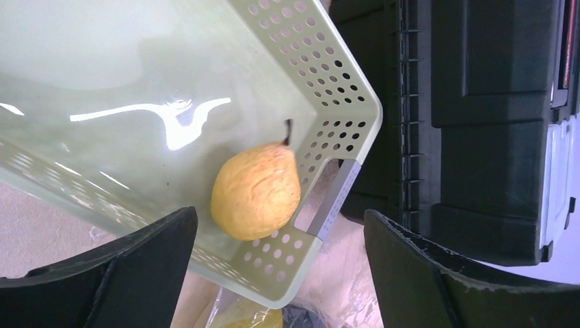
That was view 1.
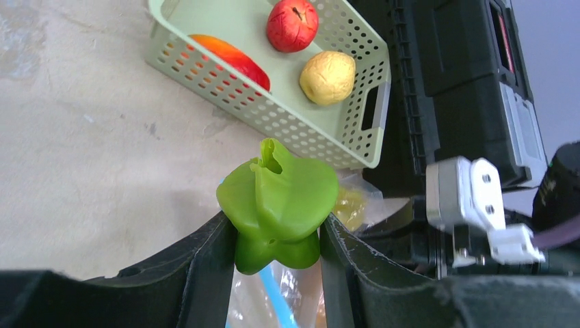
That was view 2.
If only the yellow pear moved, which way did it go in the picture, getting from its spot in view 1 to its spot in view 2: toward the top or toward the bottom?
toward the top

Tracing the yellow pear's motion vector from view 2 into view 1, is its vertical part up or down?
down

